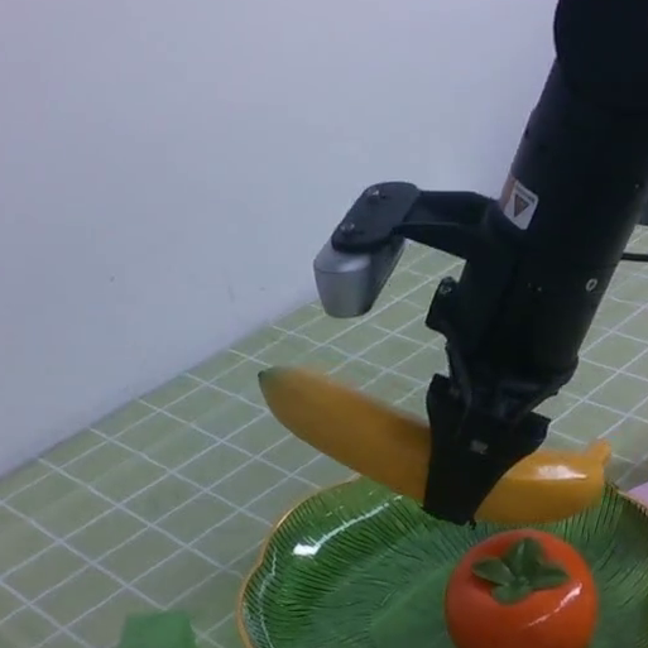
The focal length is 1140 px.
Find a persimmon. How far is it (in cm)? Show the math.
Pixel: (523, 595)
Opposite edges: (453, 641), (590, 572)
Apparent size = sqrt((590 - 453)**2 + (641 - 572)**2) = 153 px
Physical size ~ 8.0 cm
Distance from the camera = focal length * physical size / apparent size = 1140 * 8.0 / 153 = 59.6 cm
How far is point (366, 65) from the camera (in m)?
1.038
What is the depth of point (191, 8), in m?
0.863
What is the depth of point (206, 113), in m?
0.912
